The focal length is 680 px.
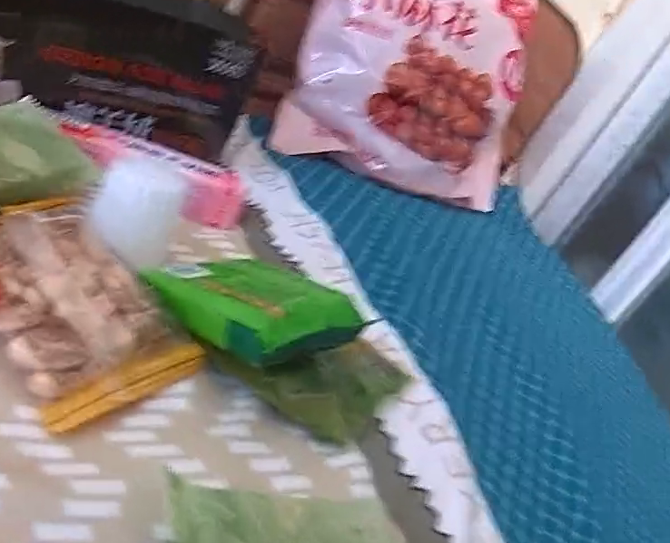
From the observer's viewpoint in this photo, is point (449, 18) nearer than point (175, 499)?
No

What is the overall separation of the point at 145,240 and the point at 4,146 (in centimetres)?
7.4

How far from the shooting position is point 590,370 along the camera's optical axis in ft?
1.474

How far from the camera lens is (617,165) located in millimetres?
734

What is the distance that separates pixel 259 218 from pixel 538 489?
19.7 cm

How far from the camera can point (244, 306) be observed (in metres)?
0.224

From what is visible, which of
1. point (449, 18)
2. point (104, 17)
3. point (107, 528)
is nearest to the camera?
point (107, 528)

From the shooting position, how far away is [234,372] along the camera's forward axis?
0.237 metres

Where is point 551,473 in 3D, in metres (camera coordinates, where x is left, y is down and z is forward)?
(-0.111, 0.096, 0.317)

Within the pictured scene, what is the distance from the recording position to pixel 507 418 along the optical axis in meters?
0.336

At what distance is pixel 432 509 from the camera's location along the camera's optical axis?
241 millimetres

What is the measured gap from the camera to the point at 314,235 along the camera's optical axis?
368 mm

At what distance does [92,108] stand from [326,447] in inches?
8.19

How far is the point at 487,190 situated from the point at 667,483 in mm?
287

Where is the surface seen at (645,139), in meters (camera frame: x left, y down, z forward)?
(-0.355, -0.167, 0.714)

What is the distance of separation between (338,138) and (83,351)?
32.2cm

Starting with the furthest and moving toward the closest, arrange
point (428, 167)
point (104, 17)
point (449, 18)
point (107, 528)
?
point (428, 167), point (449, 18), point (104, 17), point (107, 528)

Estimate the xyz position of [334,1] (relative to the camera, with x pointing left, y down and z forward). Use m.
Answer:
(-0.005, -0.196, 0.460)

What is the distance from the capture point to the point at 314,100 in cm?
47.3

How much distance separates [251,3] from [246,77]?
197 mm

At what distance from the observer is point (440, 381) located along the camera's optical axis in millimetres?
318

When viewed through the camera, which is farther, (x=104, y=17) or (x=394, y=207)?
(x=394, y=207)

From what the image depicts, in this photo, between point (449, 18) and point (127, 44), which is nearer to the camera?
point (127, 44)
